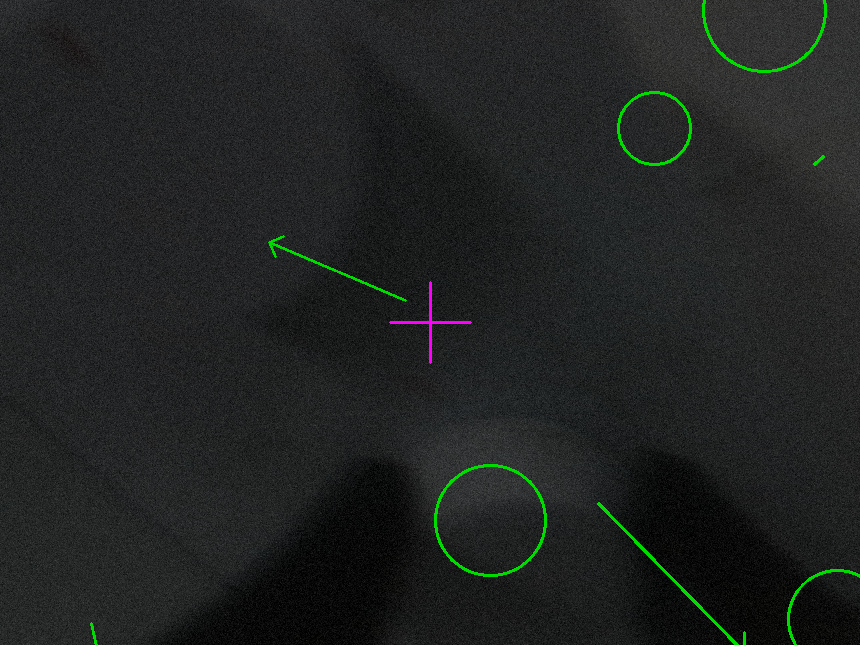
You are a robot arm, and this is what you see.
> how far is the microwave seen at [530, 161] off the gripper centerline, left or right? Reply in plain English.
The left/right displacement of the microwave seen at [530, 161] relative to the tool tip is 0.2 centimeters right.
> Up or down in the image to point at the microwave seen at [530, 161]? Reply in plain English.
In the camera picture, the vertical way to aim at the microwave seen at [530, 161] is up.
